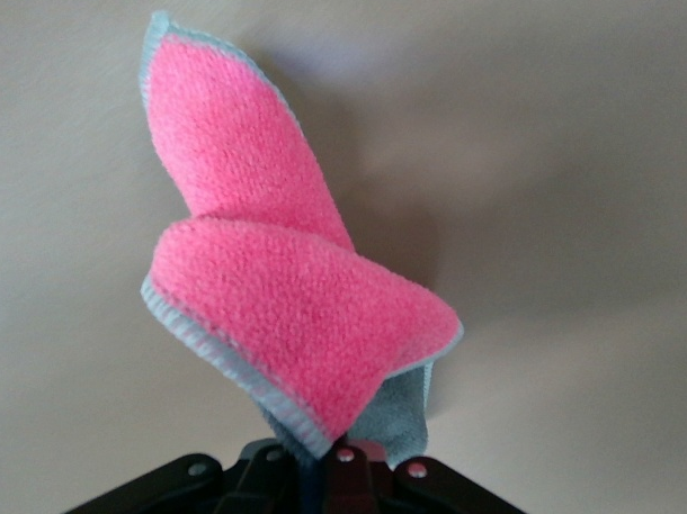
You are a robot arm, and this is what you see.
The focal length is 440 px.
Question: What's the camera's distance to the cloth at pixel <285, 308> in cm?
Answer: approximately 11.6 cm

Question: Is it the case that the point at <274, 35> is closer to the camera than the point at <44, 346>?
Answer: yes

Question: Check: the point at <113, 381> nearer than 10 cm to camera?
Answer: no

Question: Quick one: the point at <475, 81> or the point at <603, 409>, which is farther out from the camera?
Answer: the point at <603, 409>

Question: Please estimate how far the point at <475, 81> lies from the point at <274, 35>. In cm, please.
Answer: approximately 8.2 cm

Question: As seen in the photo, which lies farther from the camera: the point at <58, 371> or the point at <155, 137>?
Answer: the point at <58, 371>

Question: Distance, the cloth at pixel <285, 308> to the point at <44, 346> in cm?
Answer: approximately 19.2 cm

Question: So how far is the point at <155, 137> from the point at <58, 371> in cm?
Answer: approximately 17.3 cm

